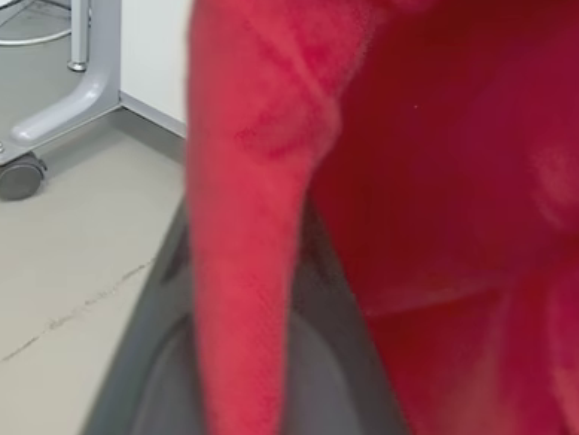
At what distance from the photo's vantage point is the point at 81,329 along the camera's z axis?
0.73m

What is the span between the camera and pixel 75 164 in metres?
0.93

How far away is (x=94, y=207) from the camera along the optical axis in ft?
2.87

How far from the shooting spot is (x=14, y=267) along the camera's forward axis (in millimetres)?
782

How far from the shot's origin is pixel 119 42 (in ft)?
2.92

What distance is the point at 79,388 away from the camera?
68.1 cm
